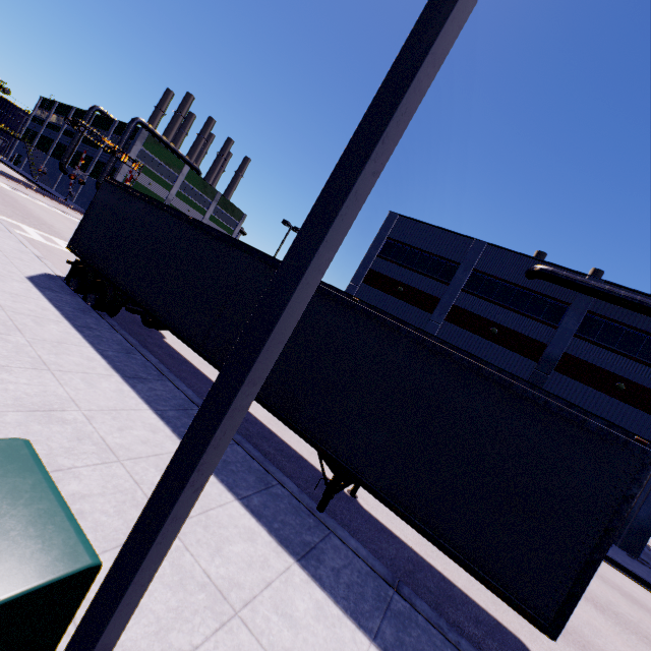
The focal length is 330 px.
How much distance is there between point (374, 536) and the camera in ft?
22.0

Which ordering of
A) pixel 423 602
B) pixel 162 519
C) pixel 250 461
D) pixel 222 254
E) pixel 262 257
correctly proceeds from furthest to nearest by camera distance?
pixel 222 254
pixel 262 257
pixel 250 461
pixel 423 602
pixel 162 519

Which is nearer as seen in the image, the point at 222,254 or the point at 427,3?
the point at 427,3

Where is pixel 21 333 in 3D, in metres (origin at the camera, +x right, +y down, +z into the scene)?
(-5.90, 0.15, 6.33)

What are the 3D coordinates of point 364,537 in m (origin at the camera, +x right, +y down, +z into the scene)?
(0.78, 4.21, 6.46)

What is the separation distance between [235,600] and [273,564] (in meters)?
0.81

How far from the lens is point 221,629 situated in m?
3.14

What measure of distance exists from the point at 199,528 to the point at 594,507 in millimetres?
5163

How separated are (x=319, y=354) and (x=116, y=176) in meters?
56.8

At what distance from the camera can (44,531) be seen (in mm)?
2098

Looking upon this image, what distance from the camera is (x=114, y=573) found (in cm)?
177

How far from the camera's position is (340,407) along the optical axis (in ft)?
19.7

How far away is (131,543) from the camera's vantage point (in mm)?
1768

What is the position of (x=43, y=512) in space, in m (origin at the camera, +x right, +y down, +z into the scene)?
(-1.92, 1.27, 2.21)

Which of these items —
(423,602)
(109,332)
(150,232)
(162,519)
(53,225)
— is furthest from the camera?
(53,225)

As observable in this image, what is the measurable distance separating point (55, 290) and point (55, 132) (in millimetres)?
75105

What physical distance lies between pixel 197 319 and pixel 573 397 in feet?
80.2

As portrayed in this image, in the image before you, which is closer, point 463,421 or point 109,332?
point 463,421

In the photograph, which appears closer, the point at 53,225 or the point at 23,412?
the point at 23,412

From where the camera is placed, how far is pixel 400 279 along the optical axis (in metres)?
28.3

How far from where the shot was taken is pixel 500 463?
482cm

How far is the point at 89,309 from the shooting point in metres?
9.55

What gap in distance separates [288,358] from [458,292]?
2259 centimetres
